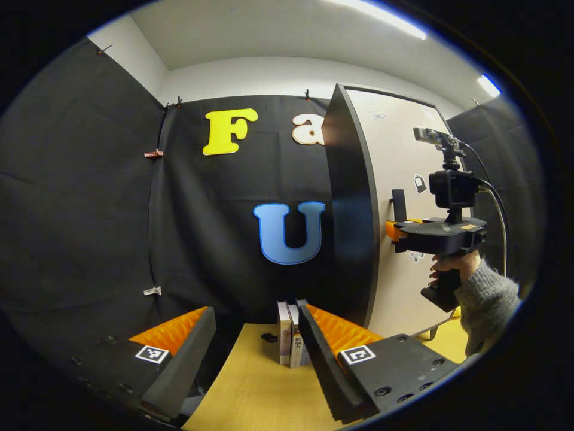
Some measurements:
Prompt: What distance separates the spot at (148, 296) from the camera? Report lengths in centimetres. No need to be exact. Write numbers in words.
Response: fifty-eight centimetres

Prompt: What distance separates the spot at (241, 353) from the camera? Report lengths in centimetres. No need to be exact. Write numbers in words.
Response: forty-nine centimetres

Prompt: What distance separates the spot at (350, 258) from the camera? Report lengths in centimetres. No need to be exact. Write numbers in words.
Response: fifty-three centimetres

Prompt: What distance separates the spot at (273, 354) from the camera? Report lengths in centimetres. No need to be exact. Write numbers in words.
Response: fifty-one centimetres

